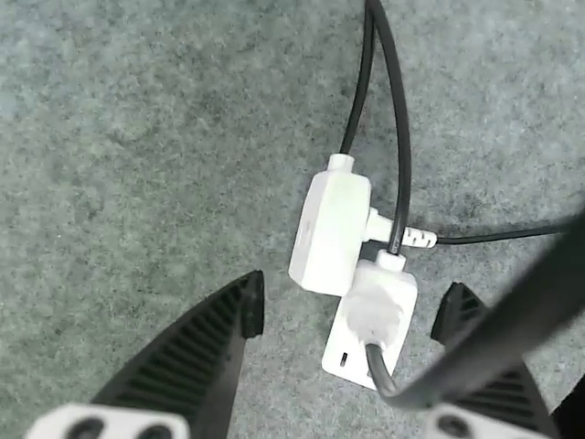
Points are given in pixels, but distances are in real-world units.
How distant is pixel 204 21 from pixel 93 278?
0.411 ft

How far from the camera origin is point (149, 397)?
0.080 m

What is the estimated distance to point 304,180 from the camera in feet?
0.628

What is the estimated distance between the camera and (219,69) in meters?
0.186

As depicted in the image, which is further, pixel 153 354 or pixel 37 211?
pixel 37 211

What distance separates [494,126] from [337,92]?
77mm

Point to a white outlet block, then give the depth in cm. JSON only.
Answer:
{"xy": [329, 231], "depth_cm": 16.7}

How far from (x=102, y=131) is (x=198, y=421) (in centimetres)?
14.7

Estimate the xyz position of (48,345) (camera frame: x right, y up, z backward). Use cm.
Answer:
(-11.4, -5.6, -18.6)

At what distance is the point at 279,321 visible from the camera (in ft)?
0.636

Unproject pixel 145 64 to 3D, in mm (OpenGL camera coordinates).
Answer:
(-69, 69, -183)

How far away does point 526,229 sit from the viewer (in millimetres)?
201

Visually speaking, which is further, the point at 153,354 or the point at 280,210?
the point at 280,210

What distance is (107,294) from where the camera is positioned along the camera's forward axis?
0.187 meters

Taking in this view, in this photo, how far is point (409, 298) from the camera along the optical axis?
17.2cm

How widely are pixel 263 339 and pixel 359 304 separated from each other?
51mm

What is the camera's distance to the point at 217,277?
0.190 m

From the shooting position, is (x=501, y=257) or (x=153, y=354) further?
(x=501, y=257)
